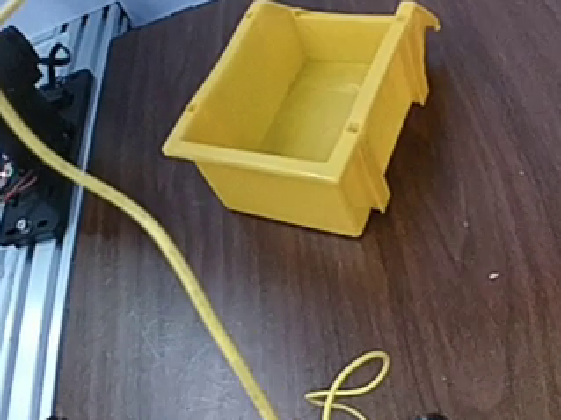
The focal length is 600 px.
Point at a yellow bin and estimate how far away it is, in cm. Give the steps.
Pixel: (305, 120)
Endpoints: (214, 66), (399, 134)
Size in pixels = sqrt((399 - 214)^2 + (134 - 66)^2) = 197 px
Actual size ≈ 12.8 cm
Distance = focal length * actual size / size in pixels = 600 * 12.8 / 197 = 39.0 cm
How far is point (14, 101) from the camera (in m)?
0.47
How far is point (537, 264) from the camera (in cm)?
29.8
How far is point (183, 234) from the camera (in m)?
0.41
